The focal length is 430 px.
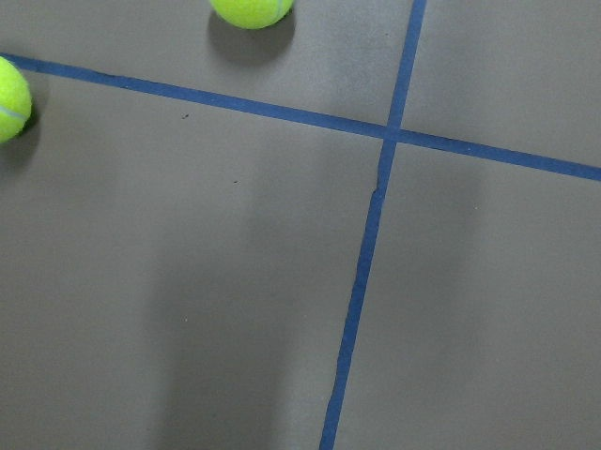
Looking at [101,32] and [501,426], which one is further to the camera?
[101,32]

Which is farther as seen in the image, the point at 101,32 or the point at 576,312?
the point at 101,32

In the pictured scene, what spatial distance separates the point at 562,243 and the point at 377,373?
0.168 meters

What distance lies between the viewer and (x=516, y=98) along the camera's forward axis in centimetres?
32.8

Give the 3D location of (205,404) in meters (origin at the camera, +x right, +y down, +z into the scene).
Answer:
(-0.073, 0.137, 0.329)

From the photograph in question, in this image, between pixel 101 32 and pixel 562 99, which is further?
pixel 101 32

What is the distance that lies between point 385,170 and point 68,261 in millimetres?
257

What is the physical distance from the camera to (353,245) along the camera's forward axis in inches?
12.95

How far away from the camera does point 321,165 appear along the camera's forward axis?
0.333m

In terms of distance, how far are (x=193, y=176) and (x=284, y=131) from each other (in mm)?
78

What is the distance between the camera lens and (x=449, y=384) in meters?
0.320

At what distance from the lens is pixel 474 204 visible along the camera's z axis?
1.069 feet

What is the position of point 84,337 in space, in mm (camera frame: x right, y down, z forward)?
(-168, 89, 336)

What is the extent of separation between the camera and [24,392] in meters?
0.337

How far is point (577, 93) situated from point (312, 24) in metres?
0.208

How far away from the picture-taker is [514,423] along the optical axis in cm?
31.6

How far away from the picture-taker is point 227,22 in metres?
0.344

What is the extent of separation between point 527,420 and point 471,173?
18.5 centimetres

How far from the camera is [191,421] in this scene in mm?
329

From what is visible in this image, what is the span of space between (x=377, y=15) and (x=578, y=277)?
249 millimetres

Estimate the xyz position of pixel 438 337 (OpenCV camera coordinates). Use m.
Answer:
(0.101, 0.085, 0.322)
